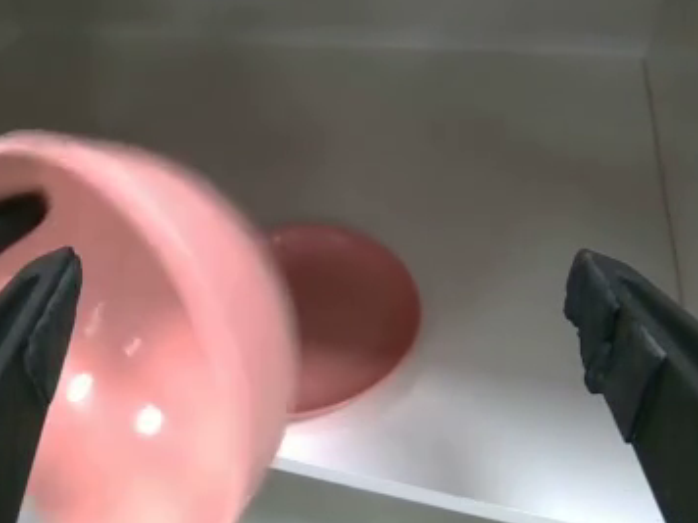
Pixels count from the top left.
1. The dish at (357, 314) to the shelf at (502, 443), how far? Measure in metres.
Around 0.11 m.
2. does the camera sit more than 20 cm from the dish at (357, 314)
yes
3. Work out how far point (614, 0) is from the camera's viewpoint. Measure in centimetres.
Its depth is about 59 cm.
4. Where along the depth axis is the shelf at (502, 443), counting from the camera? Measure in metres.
Roughly 0.36 m.
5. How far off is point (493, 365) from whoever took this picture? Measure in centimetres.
Around 39 cm.
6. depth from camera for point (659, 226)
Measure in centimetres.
Approximately 46 cm.
